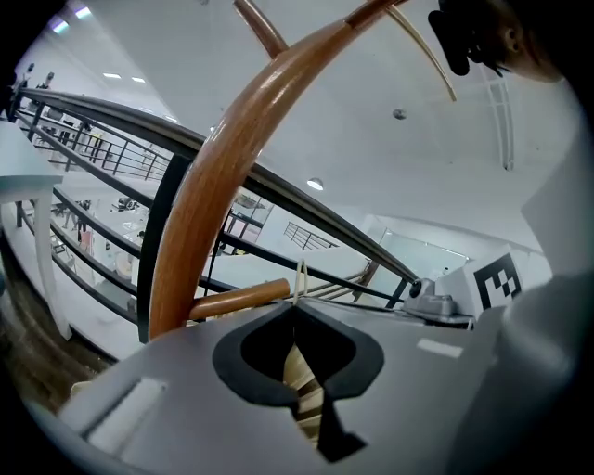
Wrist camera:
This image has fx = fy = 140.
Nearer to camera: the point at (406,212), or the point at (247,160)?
the point at (247,160)
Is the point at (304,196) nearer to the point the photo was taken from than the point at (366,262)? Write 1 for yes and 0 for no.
1
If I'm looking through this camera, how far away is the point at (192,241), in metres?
0.069 metres
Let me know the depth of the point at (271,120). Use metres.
0.069 metres
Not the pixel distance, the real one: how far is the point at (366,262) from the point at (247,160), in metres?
3.108 metres
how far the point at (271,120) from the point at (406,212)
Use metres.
3.121 metres
